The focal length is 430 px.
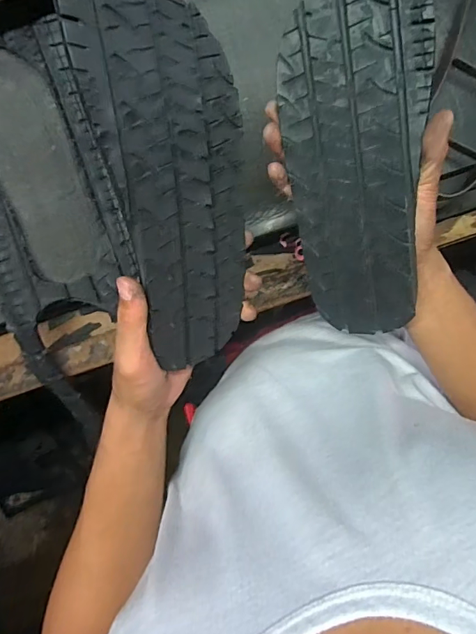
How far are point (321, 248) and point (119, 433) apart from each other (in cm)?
21.5

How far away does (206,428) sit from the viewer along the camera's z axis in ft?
1.360

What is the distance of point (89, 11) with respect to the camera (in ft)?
0.757

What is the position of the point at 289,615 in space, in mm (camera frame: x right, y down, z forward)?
(25, 131, 212)

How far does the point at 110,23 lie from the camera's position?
0.239 m

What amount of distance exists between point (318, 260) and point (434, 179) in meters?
0.107

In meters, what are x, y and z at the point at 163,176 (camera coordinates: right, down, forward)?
(-0.047, -0.094, 0.280)

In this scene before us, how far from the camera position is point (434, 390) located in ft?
1.353

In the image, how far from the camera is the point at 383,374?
1.256 feet

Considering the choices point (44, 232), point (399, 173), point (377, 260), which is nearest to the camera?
point (399, 173)

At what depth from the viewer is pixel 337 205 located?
31.6 centimetres

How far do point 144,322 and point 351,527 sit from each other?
175mm

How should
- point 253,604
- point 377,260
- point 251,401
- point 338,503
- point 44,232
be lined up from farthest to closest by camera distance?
point 44,232 → point 251,401 → point 377,260 → point 338,503 → point 253,604

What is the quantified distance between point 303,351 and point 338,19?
302mm

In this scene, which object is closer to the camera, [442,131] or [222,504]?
[442,131]

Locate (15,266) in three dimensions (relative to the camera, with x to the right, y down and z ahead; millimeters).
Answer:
(-241, -61, 505)

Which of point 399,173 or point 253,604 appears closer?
point 253,604

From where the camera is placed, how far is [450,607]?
7.16 inches

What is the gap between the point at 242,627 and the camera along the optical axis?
0.715 ft

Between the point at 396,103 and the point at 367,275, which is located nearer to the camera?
the point at 396,103

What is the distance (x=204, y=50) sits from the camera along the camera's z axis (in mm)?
276

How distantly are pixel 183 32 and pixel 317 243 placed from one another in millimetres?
175

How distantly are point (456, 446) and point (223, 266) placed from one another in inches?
7.83
